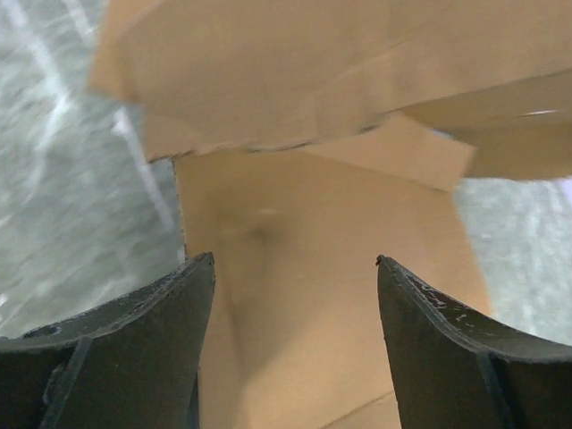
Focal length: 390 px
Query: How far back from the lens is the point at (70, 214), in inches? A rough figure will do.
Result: 10 in
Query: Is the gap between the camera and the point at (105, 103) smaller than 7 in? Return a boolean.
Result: false
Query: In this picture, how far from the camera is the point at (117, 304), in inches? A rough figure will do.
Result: 4 in
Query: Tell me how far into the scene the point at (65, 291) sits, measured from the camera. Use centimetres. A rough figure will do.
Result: 23 cm
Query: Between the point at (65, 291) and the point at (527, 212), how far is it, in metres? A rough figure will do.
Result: 0.54 m
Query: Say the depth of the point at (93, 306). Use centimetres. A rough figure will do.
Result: 24 cm
